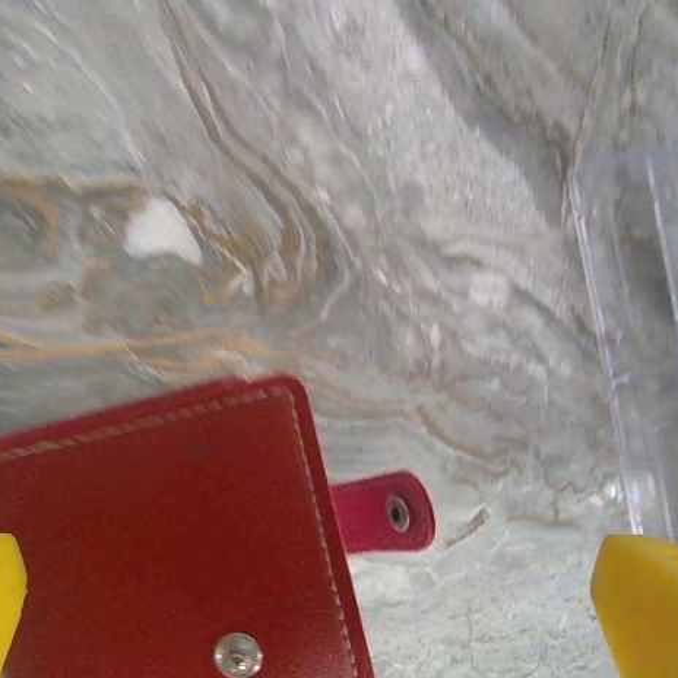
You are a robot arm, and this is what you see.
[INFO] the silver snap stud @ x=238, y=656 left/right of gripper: left
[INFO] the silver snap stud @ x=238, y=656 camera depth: 11cm
